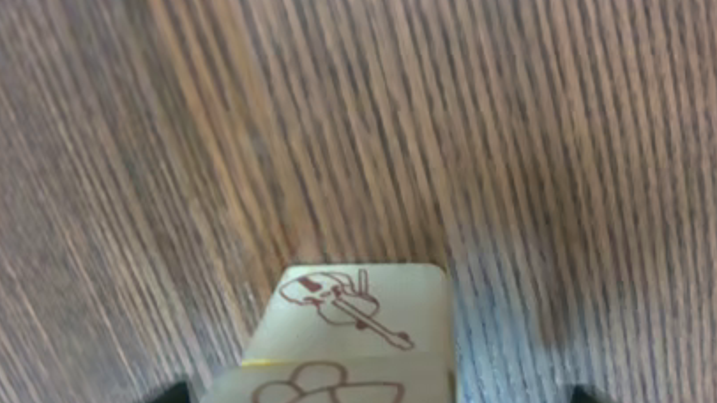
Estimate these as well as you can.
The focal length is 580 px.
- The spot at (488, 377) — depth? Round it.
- 11 cm
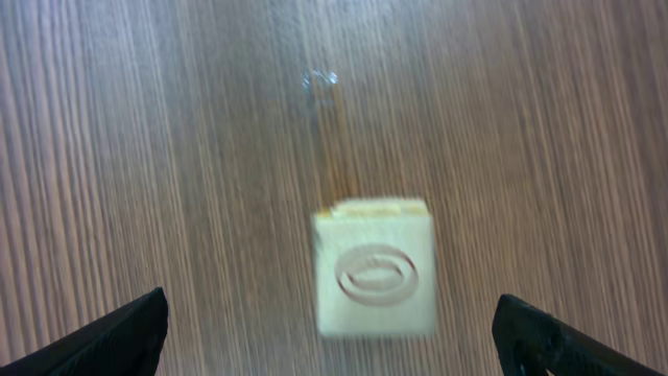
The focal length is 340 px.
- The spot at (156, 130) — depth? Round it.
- 18 cm
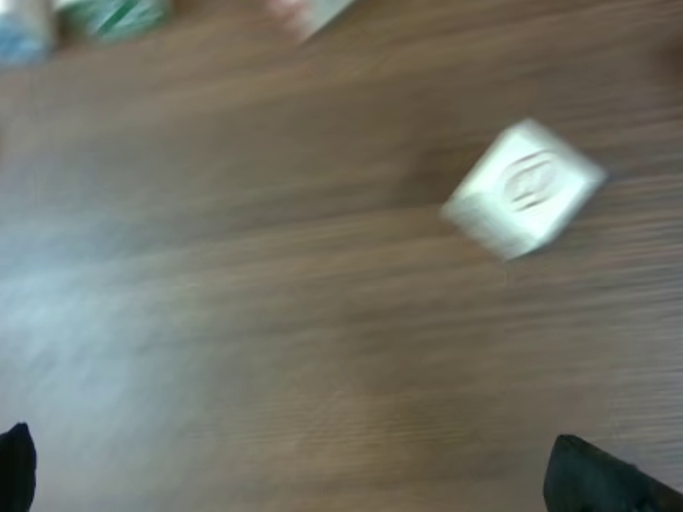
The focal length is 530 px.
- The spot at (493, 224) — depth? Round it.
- 19 cm
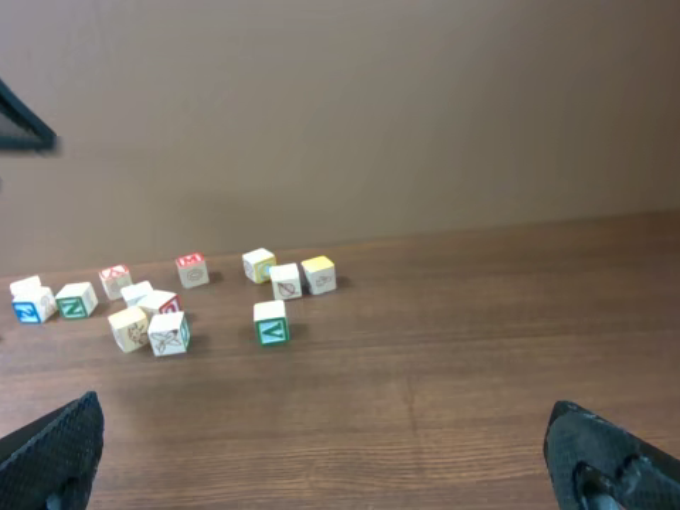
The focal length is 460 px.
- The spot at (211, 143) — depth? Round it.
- 58 cm
